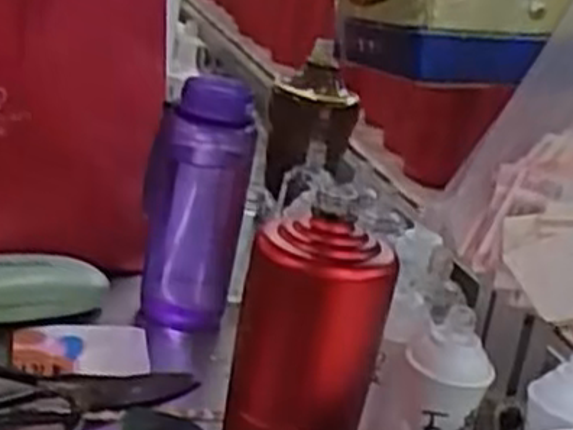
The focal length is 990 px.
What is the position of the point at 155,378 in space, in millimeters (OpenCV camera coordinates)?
(-93, 115, 699)

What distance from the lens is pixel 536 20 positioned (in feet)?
1.777

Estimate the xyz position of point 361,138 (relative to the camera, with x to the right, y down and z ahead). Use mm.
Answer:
(96, -99, 1286)

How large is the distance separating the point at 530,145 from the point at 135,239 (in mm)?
364

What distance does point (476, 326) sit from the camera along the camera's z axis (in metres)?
0.643

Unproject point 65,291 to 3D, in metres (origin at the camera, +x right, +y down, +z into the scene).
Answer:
(-0.170, 0.059, 0.759)

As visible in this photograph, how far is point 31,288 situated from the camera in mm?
735

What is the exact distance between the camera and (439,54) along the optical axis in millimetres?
565

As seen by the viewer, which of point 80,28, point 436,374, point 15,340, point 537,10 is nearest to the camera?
point 537,10

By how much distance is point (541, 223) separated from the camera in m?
0.574

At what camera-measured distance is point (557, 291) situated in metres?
0.599

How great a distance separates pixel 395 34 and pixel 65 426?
31.7 cm

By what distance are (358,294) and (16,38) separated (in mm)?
368

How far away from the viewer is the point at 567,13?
0.543 m

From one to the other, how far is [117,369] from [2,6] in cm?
28.6

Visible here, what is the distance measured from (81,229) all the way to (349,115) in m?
0.307

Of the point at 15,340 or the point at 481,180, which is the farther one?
the point at 15,340

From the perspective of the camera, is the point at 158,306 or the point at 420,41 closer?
the point at 420,41

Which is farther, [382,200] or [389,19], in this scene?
[382,200]

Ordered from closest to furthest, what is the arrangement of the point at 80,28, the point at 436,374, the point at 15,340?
the point at 436,374 < the point at 15,340 < the point at 80,28

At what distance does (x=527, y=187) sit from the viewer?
57.6cm

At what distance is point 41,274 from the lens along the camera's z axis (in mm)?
753

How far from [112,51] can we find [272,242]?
1.026ft
